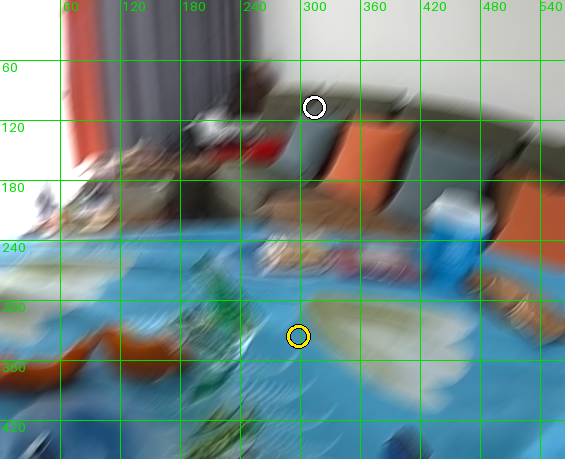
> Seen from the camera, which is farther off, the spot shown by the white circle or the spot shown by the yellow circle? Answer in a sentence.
The more distant is the spot shown by the white circle.
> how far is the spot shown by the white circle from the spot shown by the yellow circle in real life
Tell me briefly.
~248.6 centimeters
